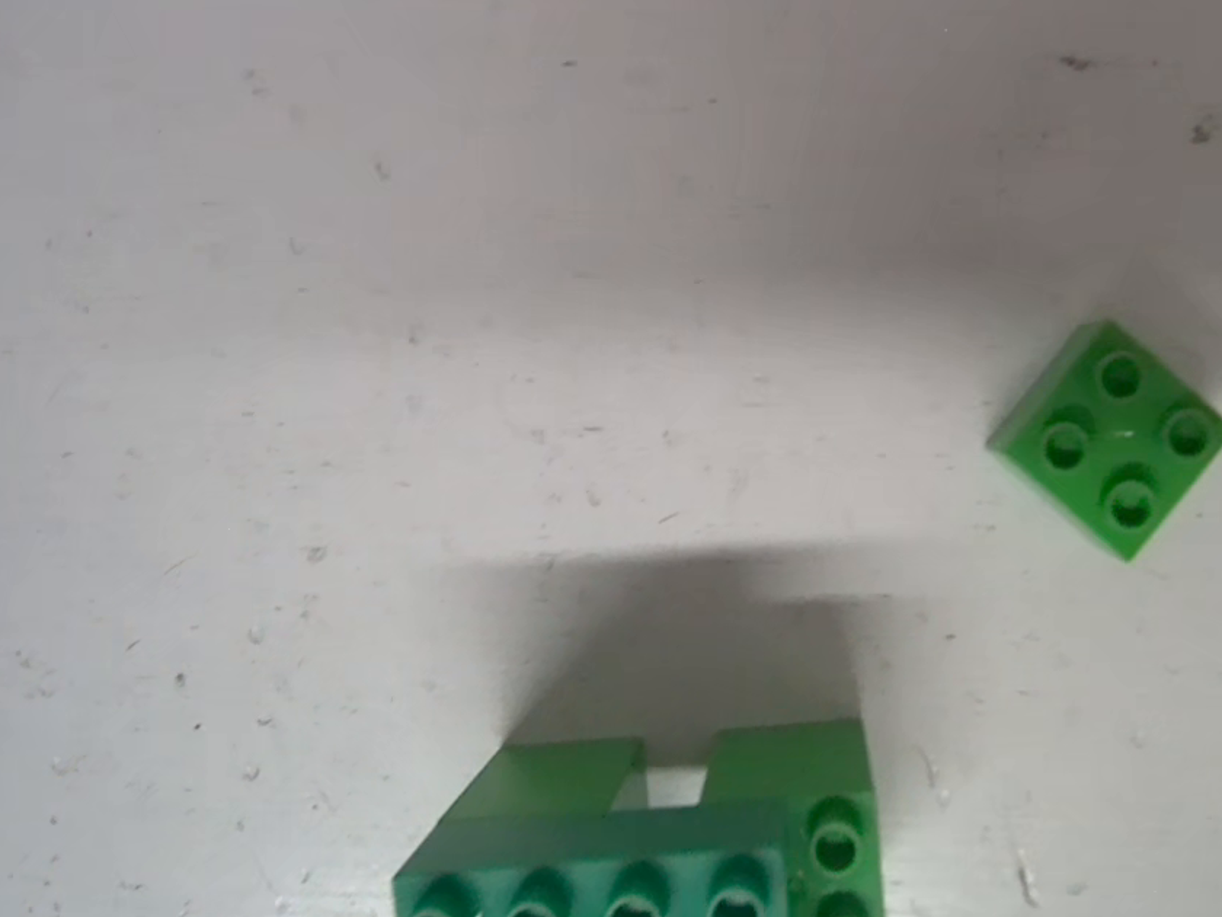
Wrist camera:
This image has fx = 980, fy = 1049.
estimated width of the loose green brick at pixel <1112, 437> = 3.5 centimeters.
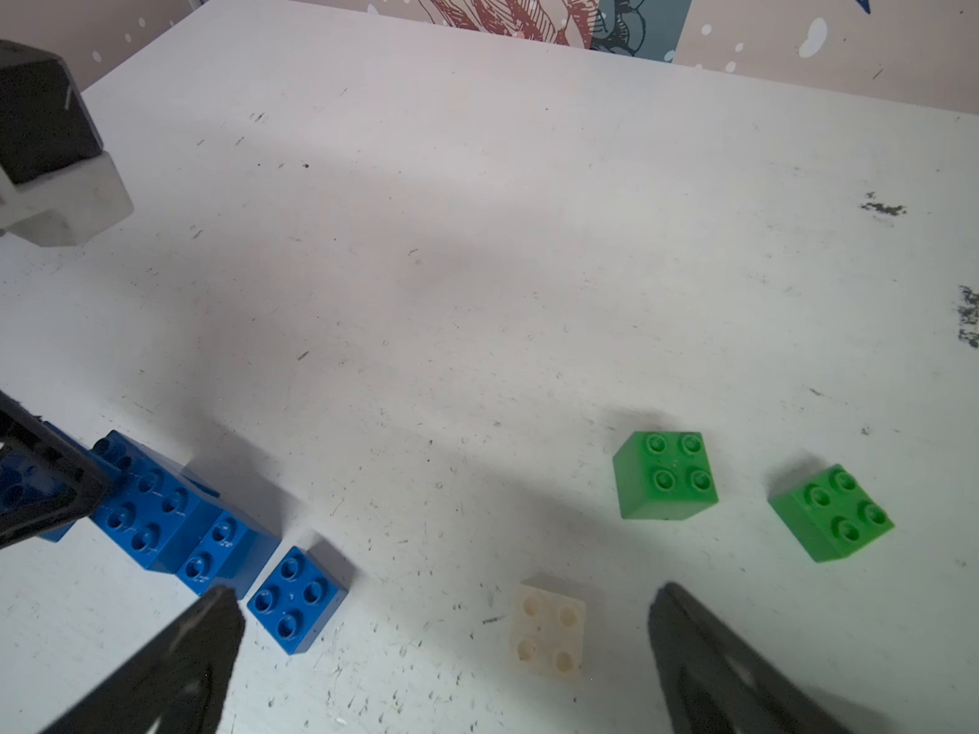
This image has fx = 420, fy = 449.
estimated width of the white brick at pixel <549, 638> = 3.2 centimeters.
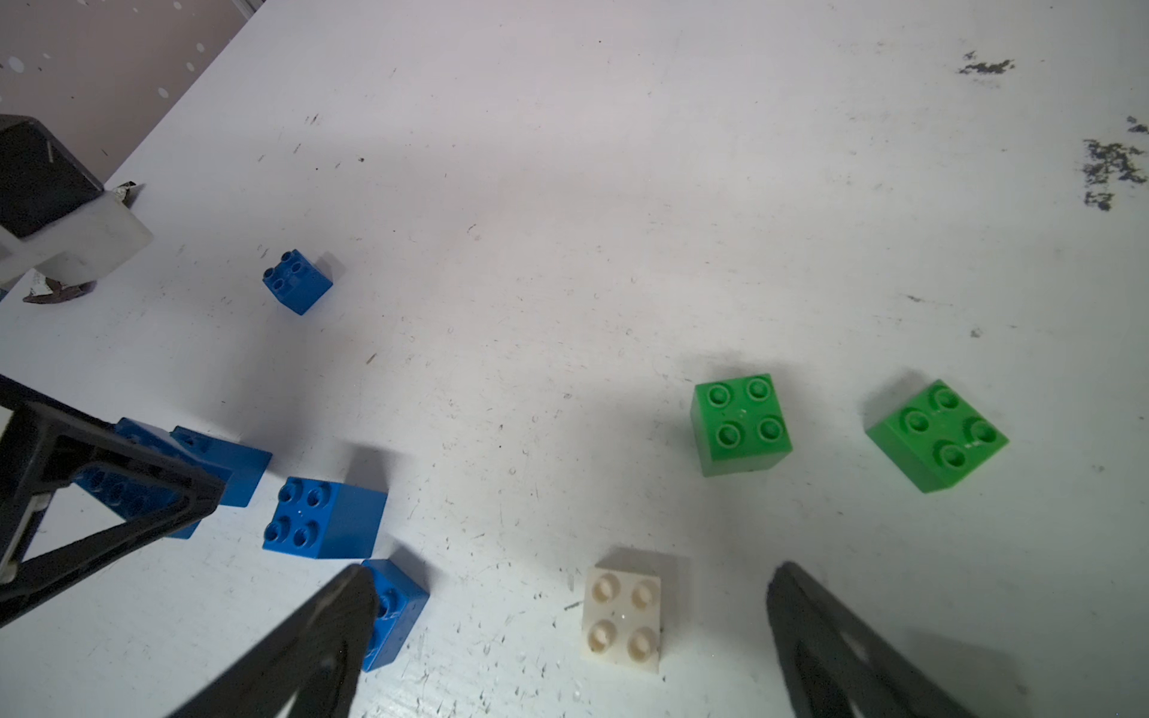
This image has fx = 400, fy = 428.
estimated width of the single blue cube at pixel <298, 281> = 3.7 centimeters.
